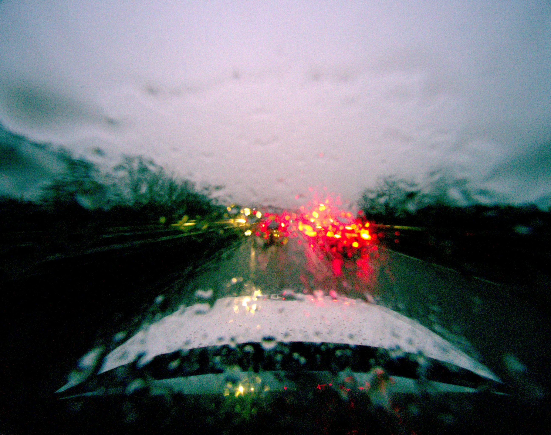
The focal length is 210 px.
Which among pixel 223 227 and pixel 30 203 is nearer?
pixel 223 227

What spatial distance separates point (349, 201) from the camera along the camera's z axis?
8924 mm

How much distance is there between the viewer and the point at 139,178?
40.5m

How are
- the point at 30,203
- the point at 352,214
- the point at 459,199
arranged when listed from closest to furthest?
the point at 352,214, the point at 459,199, the point at 30,203

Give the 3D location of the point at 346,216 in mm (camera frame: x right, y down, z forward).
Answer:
(2935, 5, 8958)

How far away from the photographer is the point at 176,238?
7410 mm

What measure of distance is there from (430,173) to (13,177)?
54005mm

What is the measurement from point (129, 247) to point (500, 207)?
51.4ft

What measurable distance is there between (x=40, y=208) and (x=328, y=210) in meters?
31.8

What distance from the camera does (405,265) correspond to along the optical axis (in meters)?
6.63

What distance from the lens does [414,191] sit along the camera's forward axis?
2753cm

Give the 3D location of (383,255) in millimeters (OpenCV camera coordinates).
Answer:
(4140, 1532, 8196)

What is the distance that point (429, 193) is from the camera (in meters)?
16.3

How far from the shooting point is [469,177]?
15.1 metres

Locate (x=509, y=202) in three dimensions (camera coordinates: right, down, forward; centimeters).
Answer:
(1150, -67, 1030)

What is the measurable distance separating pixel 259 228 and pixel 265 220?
0.55m

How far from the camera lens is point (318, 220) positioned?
1898 centimetres

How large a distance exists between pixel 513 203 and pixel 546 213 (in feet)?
9.25

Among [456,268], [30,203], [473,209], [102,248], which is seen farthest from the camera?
[30,203]

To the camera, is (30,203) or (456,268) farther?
(30,203)

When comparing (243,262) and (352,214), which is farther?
(352,214)

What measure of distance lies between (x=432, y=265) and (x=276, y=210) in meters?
7.14

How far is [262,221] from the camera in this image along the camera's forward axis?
37.5 feet
